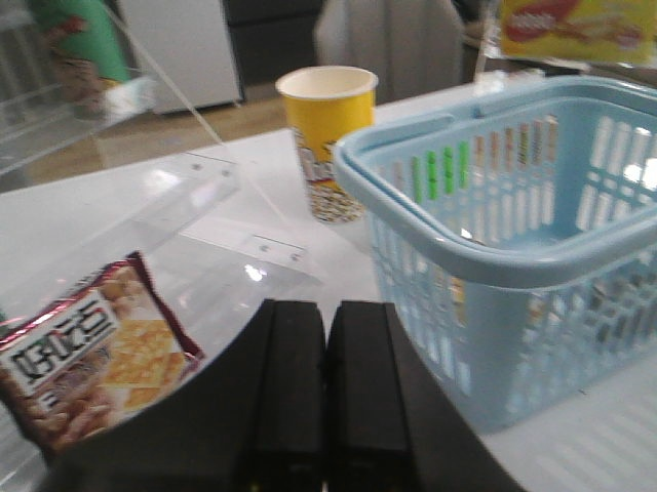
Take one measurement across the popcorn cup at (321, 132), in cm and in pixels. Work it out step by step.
True size ≈ 19.7 cm
Opposite edges: (313, 214), (328, 65)
Size in pixels = √((328 - 313)² + (214 - 65)²) = 150 px
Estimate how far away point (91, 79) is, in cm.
48.6
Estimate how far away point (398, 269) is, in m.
0.412
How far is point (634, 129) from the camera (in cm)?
48.2
